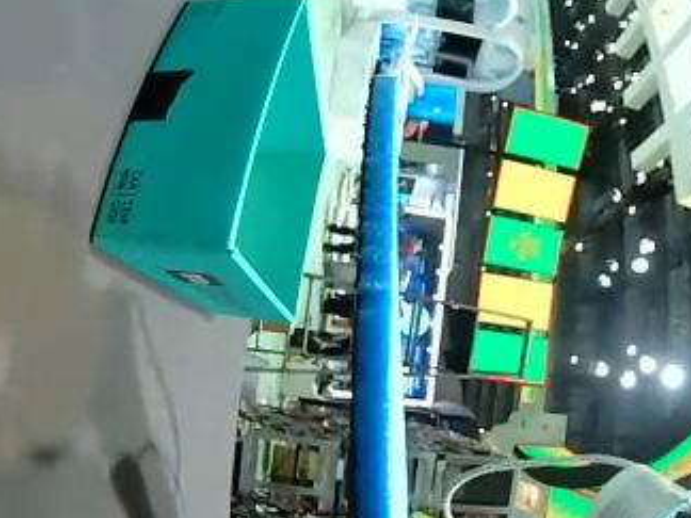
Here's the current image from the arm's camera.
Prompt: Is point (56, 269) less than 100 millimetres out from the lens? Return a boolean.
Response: False

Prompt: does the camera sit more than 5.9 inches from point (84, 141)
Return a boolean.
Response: True

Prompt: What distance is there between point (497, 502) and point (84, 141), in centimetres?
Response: 235.6 centimetres

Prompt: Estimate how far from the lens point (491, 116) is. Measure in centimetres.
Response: 740.1 centimetres

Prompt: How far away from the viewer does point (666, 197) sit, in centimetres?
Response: 527.8 centimetres

